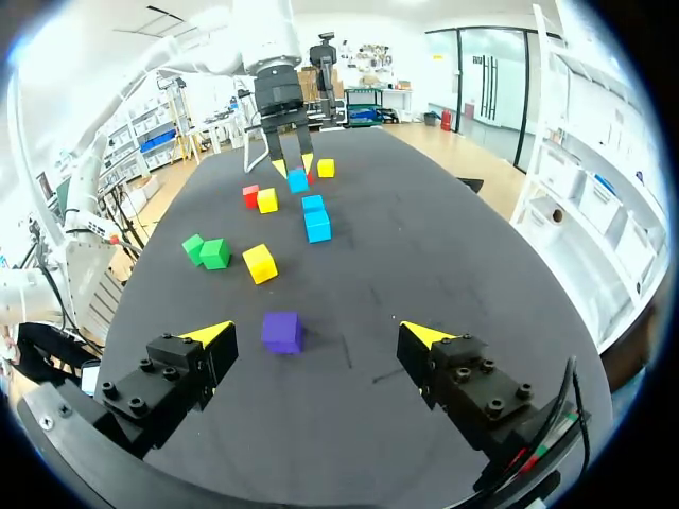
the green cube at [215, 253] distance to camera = 26.4 centimetres
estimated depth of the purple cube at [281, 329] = 18.1 centimetres
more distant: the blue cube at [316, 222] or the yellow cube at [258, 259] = The blue cube
